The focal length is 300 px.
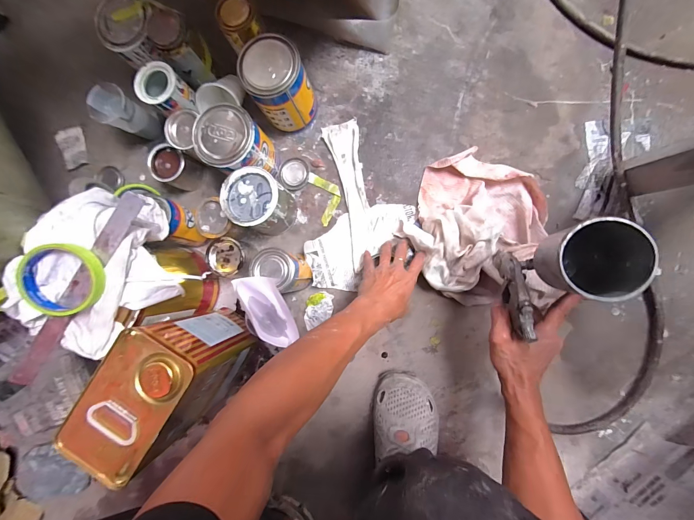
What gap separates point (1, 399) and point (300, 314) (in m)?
0.61

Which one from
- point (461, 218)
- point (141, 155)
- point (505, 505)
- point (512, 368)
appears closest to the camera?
point (505, 505)

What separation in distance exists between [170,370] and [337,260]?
1.078 feet

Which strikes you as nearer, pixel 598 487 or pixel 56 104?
pixel 598 487

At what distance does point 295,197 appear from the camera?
0.61 m

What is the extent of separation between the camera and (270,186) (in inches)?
19.58

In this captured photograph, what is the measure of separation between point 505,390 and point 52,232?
0.62 meters

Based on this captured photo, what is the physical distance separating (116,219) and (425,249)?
462mm

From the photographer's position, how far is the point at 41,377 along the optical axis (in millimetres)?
560

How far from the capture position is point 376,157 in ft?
1.96

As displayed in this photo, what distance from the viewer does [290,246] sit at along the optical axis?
602 millimetres

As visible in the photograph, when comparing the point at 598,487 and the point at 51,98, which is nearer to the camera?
the point at 598,487

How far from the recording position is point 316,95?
614 mm

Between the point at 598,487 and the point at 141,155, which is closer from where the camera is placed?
the point at 598,487

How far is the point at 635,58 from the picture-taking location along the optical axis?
54.9 centimetres

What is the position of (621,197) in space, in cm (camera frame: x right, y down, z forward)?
(46.2, -10.5, 50.5)

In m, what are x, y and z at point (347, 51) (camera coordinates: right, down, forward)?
(0.000, -0.427, 0.614)

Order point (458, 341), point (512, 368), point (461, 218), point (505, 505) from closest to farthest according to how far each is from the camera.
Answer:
point (505, 505) → point (512, 368) → point (461, 218) → point (458, 341)

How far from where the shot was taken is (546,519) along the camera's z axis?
32.2 centimetres

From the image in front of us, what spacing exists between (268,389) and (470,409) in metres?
0.43

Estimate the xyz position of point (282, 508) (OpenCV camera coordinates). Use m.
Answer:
(-0.116, 0.447, 0.539)

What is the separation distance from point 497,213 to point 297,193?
38.5 cm

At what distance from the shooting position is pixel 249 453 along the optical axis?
236 mm
